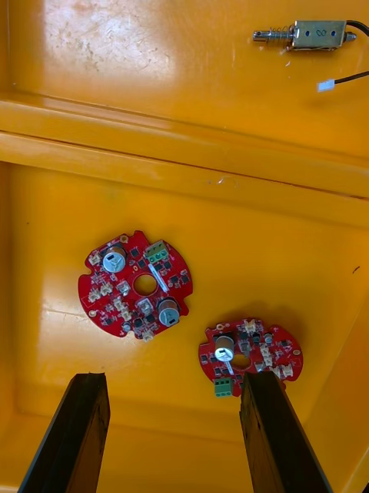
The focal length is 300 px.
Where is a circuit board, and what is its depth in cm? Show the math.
Location: (111, 295)
Edges: (87, 316), (181, 257)
Size in pixels = sqrt((181 - 87)^2 + (316 - 257)^2) = 111 px
True size ≈ 9.2 cm
Depth = focal length * true size / size in pixels = 300 * 9.2 / 111 = 24.9 cm
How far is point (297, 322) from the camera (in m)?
0.267
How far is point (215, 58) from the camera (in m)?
0.196
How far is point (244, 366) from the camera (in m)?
0.280
